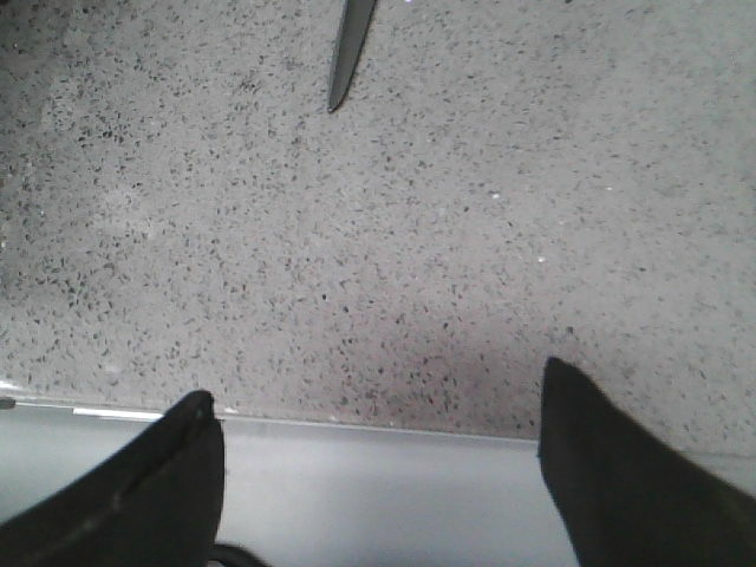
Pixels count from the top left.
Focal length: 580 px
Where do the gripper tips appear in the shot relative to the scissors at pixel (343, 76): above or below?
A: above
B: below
B: below

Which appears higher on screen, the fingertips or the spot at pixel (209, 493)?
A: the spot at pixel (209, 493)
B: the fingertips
B: the fingertips

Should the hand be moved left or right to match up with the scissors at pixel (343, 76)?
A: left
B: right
A: left

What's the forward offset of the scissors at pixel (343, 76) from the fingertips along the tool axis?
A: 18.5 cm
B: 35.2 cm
A: 18.5 cm

